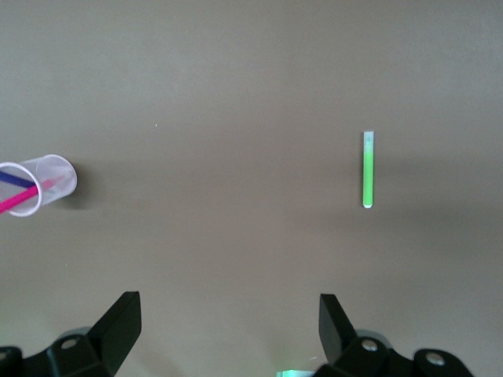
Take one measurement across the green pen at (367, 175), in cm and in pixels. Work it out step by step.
True size ≈ 13.2 cm
Opposite edges: (367, 208), (368, 131)
Size in pixels = √((368 − 367)² + (208 − 131)²) = 77 px
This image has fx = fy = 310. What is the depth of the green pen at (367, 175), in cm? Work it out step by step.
Distance = focal length × true size ÷ size in pixels = 310 × 13.2 ÷ 77 = 53.1 cm
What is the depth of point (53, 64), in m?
0.526
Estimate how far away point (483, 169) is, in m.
0.500
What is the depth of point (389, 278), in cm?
57.0
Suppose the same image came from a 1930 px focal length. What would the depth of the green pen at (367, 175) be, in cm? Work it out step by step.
Distance = focal length × true size ÷ size in pixels = 1930 × 13.2 ÷ 77 = 330.9 cm
